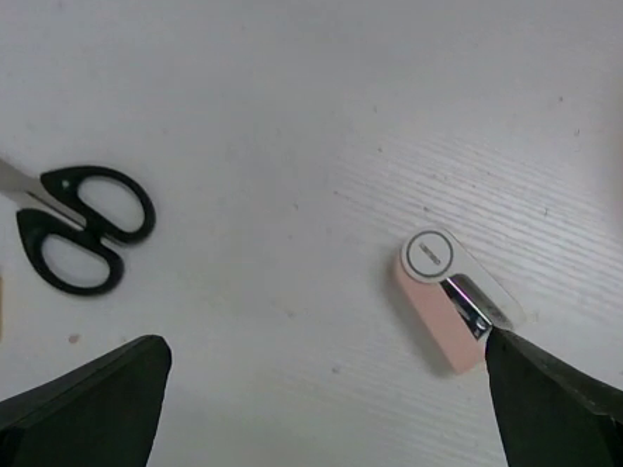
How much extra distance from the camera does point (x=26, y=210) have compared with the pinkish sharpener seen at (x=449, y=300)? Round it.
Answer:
4 cm
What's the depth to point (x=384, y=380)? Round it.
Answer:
26 cm
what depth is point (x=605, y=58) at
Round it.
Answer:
28 cm
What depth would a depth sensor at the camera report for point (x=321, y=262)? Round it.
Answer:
27 cm
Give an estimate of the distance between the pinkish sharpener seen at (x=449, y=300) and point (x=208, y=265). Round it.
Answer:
12 cm
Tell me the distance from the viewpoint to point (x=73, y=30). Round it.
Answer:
30 cm
